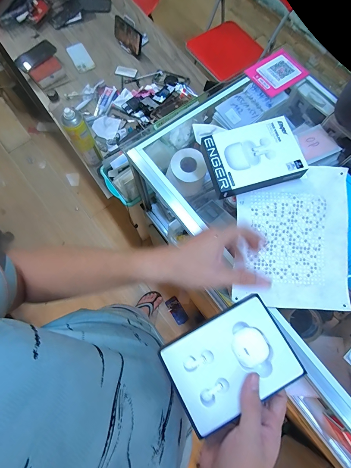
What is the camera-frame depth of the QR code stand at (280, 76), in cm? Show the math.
Edges: (244, 72), (309, 74)
Real span across the line of sight ≈ 15.4 cm
Span in the image = √((309 − 244)² + (74 − 72)²) = 65 px
Focal length ≈ 240 px
Depth = focal length × real span / span in the image = 240 × 15.4 / 65 = 56.9 cm
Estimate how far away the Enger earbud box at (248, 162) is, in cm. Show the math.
Edges: (207, 169), (298, 144)
Real span across the line of sight ≈ 17.4 cm
Span in the image = √((298 − 207)² + (169 − 144)²) = 94 px
Depth = focal length × real span / span in the image = 240 × 17.4 / 94 = 44.4 cm
